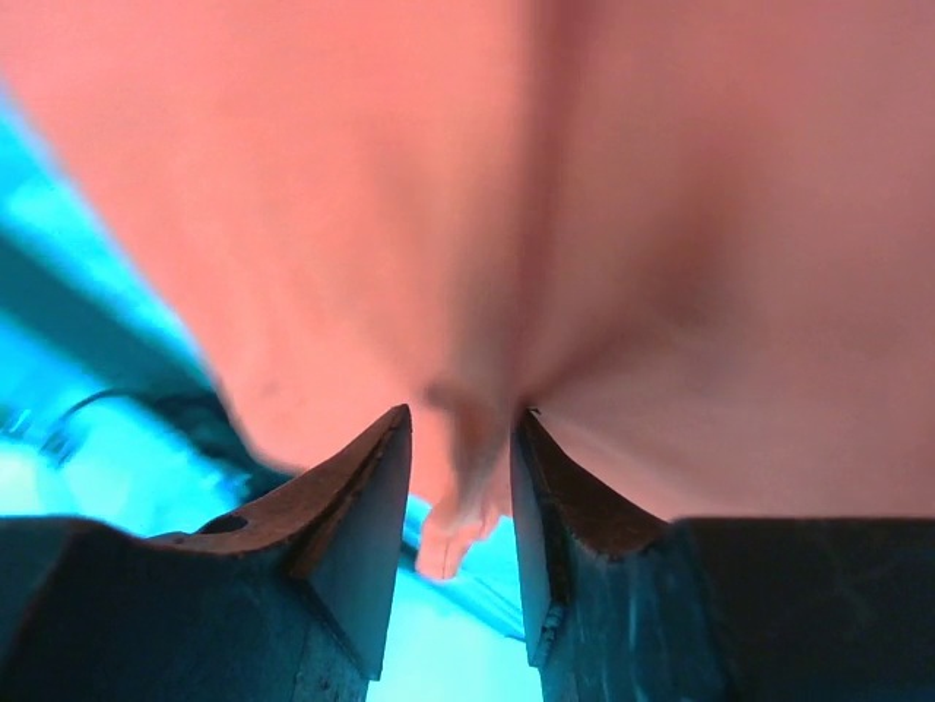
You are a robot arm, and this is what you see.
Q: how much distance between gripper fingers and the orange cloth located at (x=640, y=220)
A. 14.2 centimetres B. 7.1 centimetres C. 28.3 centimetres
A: B. 7.1 centimetres
